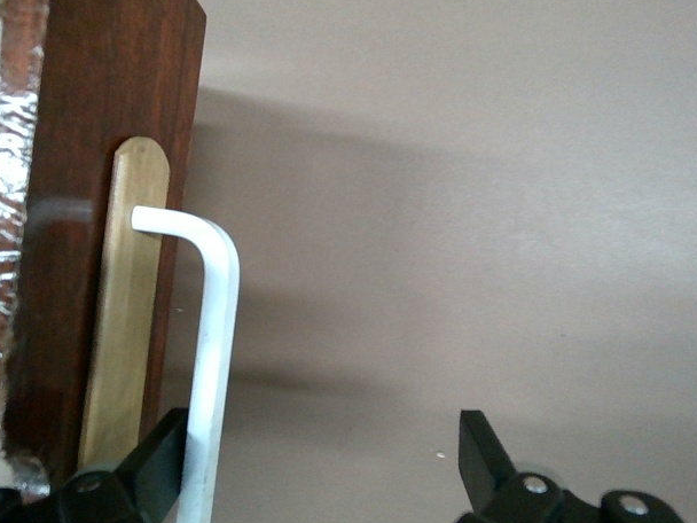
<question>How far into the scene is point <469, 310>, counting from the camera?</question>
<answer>269 millimeters</answer>
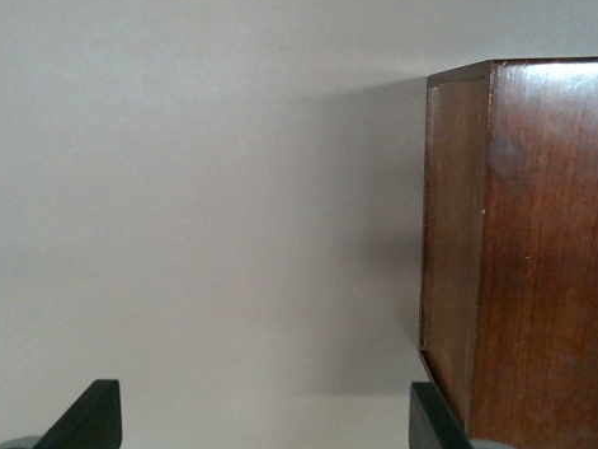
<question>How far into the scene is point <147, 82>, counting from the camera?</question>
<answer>574 millimeters</answer>
